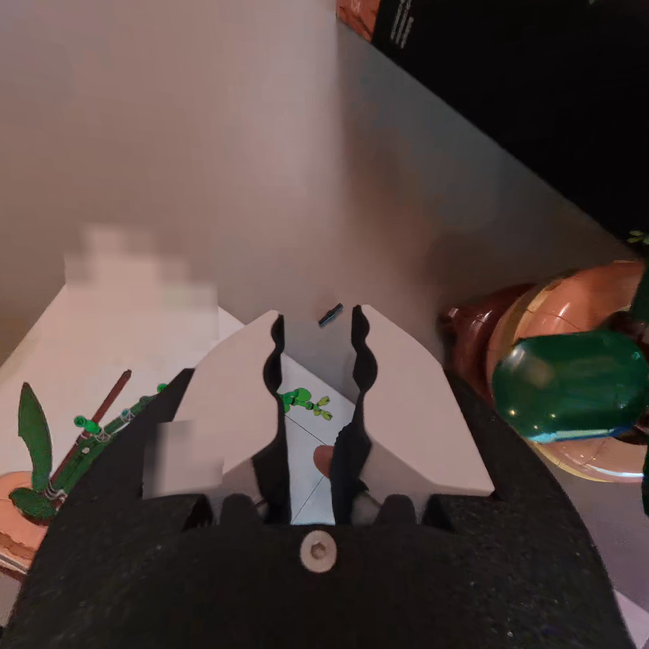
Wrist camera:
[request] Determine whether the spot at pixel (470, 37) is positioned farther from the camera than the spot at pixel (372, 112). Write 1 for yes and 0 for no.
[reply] 0
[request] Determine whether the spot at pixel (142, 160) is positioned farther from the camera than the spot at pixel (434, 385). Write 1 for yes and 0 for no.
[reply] 1
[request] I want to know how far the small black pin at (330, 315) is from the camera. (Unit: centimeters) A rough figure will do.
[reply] 17 cm
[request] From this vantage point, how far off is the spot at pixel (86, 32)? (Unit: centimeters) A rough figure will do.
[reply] 17 cm
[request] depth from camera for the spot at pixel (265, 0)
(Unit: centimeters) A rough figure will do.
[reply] 18 cm
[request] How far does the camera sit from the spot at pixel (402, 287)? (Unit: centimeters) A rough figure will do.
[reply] 18 cm
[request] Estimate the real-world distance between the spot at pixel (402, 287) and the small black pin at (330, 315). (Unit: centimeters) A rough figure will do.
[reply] 4 cm
